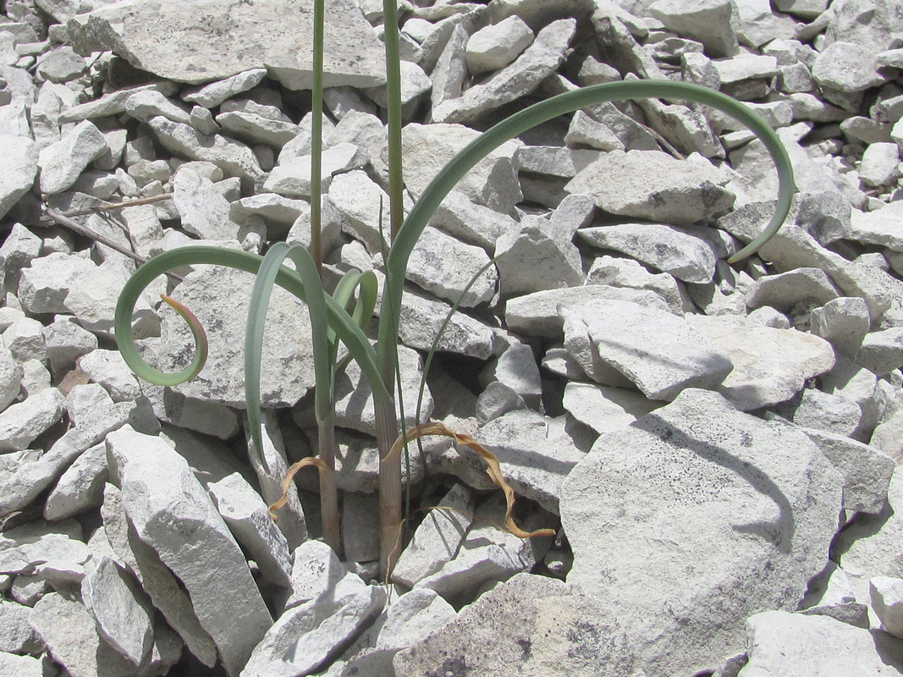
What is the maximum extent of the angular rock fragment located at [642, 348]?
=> It's about 61 mm long.
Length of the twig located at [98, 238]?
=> That's around 62 mm.
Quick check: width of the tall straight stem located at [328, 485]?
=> Roughly 5 mm.
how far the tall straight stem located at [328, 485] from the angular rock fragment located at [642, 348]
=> approx 115 mm
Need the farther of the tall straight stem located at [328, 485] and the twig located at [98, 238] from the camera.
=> It's the twig.
